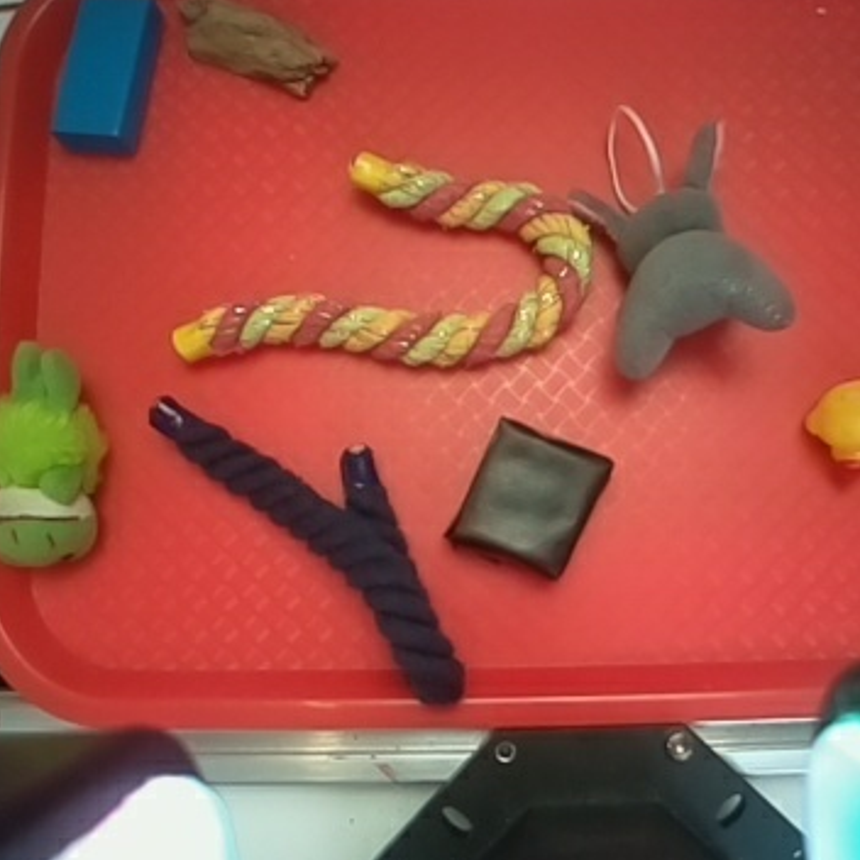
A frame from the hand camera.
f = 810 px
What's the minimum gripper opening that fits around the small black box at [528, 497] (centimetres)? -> about 4.3 cm
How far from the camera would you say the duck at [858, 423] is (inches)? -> about 11.6 in
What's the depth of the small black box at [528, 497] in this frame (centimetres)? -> about 29.4 cm
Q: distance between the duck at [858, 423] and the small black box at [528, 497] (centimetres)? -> about 12.4 cm
